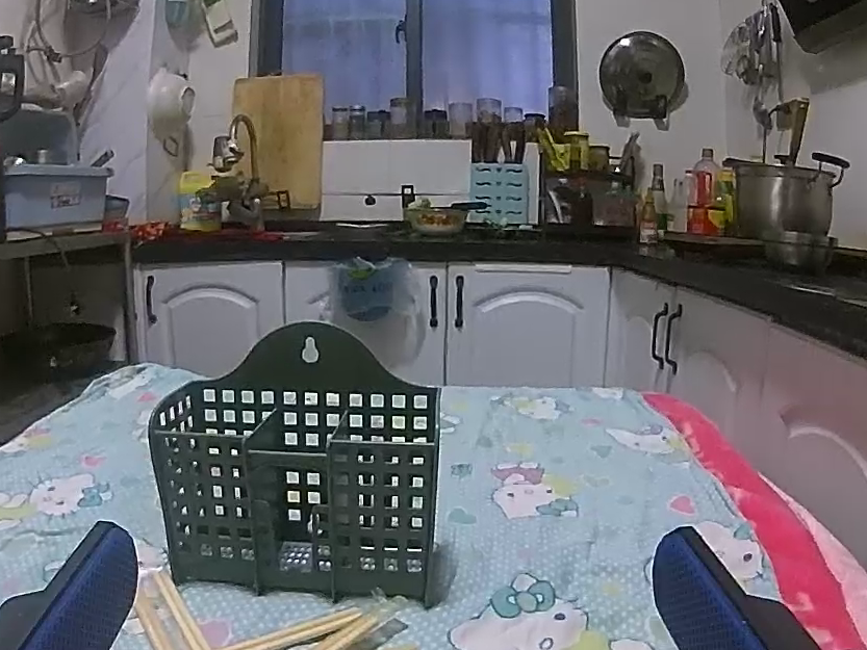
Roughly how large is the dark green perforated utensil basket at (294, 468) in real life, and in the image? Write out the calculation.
Actual size ≈ 17.4 cm
Opposite edges: (288, 590), (298, 325)
Size in pixels = √((298 − 288)² + (590 − 325)²) = 265 px
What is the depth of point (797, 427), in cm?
62.5
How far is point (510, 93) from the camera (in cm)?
207.6
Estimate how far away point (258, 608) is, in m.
0.36
